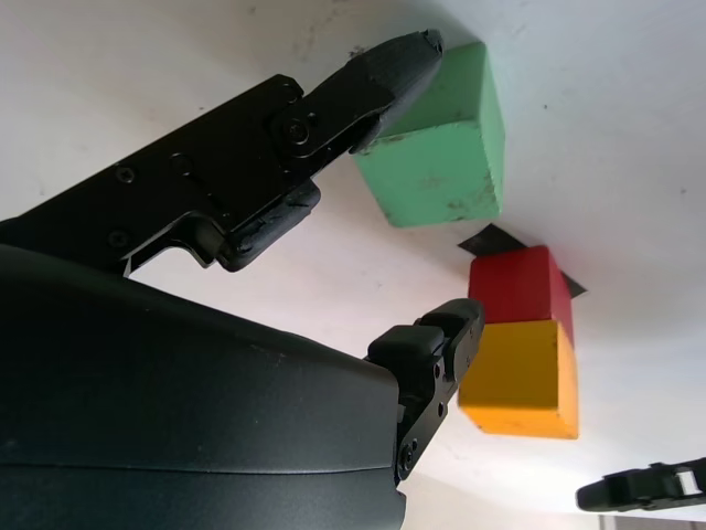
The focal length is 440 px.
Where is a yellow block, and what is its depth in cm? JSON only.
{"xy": [519, 391], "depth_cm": 20.1}
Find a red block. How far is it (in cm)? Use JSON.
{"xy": [519, 284], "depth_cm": 23.7}
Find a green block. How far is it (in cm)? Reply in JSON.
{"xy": [432, 170], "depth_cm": 15.9}
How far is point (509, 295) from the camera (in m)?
0.236
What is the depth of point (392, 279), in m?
0.310
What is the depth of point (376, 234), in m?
0.274
